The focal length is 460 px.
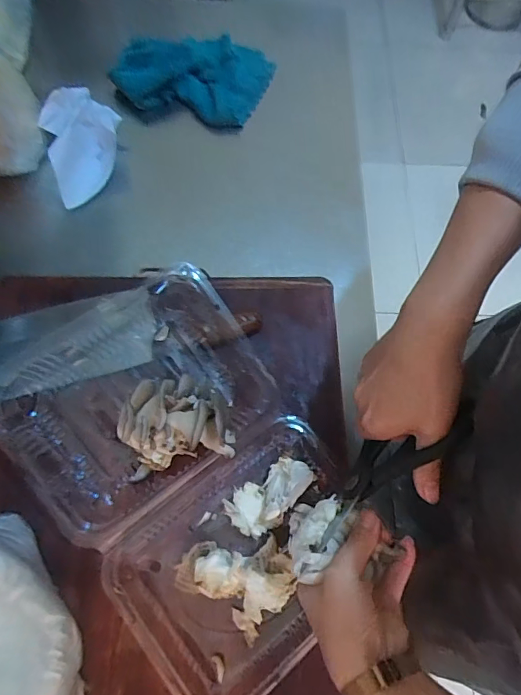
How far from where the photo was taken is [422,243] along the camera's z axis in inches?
69.46

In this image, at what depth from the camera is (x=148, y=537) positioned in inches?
16.53

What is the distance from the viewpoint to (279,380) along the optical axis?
49.5cm

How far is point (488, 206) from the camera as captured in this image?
0.307 meters

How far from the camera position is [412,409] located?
32.7cm

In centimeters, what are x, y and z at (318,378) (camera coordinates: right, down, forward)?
(6.3, 3.4, 50.4)

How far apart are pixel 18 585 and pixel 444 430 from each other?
325 millimetres

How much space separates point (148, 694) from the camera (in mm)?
398

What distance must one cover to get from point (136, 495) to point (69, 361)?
143 millimetres

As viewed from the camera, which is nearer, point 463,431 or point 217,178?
point 463,431

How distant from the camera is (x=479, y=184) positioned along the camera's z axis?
31.5 centimetres

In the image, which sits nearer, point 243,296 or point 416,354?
point 416,354

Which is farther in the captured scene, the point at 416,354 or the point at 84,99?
the point at 84,99

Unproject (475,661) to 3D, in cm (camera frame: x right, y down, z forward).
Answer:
(16.0, 23.4, 34.3)

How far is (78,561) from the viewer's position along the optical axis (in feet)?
1.374

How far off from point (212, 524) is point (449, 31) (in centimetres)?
211.6

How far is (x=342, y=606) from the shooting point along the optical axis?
30.3cm

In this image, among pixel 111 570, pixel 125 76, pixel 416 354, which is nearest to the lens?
pixel 416 354

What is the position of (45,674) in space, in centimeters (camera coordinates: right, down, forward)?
(-14.8, 22.5, 31.6)

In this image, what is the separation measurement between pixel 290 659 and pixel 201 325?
1.030ft

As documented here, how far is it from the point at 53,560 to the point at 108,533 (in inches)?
2.68

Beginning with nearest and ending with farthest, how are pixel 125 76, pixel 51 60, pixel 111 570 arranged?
pixel 111 570 → pixel 125 76 → pixel 51 60

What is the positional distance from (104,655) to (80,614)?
40 millimetres
